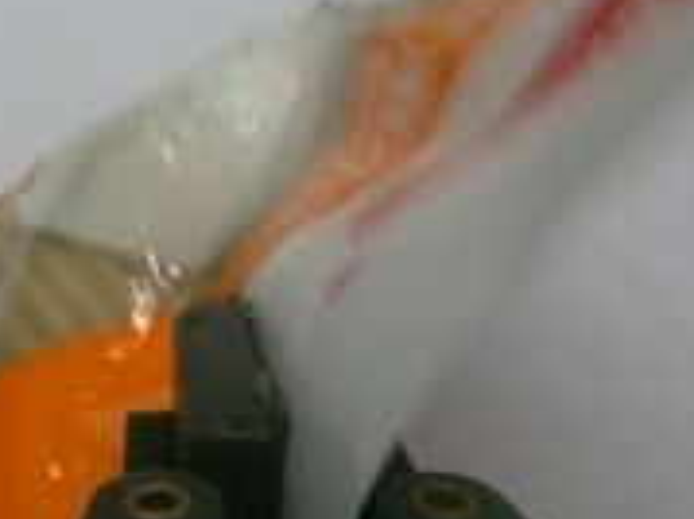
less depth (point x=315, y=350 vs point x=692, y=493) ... Point x=315, y=350.
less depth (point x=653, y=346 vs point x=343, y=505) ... Point x=343, y=505.
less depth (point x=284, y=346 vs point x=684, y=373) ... Point x=284, y=346.
